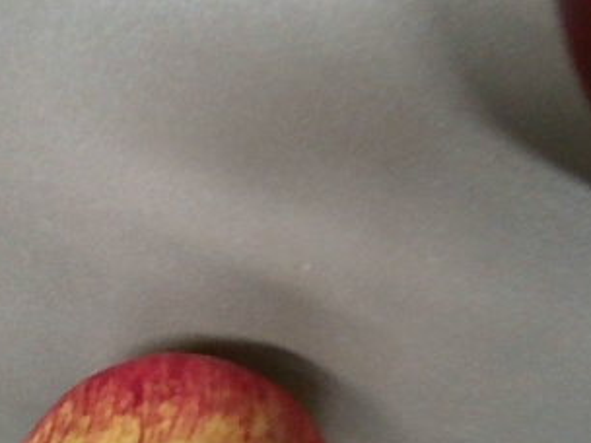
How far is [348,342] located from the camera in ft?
0.550

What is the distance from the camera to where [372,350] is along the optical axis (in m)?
0.168

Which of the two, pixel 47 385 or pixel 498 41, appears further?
pixel 47 385

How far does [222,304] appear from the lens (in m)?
0.167

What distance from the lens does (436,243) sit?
0.160 m

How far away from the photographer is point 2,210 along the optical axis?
0.164 m

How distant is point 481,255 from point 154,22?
0.082m

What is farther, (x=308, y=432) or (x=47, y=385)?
(x=47, y=385)

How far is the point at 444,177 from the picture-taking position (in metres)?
0.157

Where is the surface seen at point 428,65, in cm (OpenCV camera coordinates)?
(2.6, -3.1, 15.1)

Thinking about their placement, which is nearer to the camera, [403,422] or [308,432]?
[308,432]

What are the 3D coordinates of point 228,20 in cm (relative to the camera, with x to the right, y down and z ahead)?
(-1.4, -4.0, 15.0)

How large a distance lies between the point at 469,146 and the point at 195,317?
0.069 meters

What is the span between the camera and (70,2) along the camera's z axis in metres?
0.150

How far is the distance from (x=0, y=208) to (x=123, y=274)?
3.1 centimetres

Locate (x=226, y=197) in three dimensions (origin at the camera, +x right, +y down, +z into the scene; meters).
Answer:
(-0.015, -0.005, 0.160)

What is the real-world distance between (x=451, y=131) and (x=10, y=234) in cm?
9.8

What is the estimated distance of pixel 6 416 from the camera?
17.9 centimetres

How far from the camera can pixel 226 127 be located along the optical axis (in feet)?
0.511

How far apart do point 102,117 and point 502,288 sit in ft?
0.301

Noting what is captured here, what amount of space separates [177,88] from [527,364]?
0.095 meters
